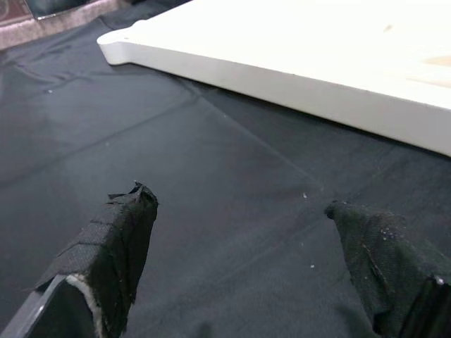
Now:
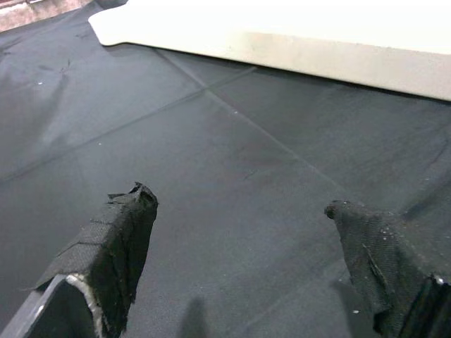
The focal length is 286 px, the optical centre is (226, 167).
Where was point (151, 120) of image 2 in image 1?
[151, 126]
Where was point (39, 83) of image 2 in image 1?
[48, 93]
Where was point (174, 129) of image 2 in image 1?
[172, 133]
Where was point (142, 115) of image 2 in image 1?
[143, 121]
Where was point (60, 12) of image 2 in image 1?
[65, 27]
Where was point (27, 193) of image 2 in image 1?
[40, 188]
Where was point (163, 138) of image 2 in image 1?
[162, 141]
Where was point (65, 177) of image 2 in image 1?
[74, 175]
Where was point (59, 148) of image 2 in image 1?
[68, 150]
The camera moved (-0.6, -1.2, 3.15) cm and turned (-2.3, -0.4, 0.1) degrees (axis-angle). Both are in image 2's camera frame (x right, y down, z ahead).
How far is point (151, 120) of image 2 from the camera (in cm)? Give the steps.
In image 1: (151, 126)
Lens distortion: small
Corrected for the turn = (151, 126) rotated by (2.3, 0.4, -0.1) degrees = (153, 114)
Disparity in y = 114 − 120 = -6 px, too small to triangulate
Depth by eye ≈ 28.1 cm
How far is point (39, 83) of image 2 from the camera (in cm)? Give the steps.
In image 1: (48, 93)
Lens distortion: small
Corrected for the turn = (48, 93) rotated by (2.3, 0.4, -0.1) degrees = (49, 81)
Disparity in x = 49 − 39 = 10 px
Pixels from centre = 49 − 226 = -177 px
Depth = (focal length × move right − pixels from centre × move ahead) / disparity = (286 × (-0.6) − (-177) × 3.15) / 10 = (-171.6 − (-557.55)) / 10 = 385.95 / 10 = 38.6 cm
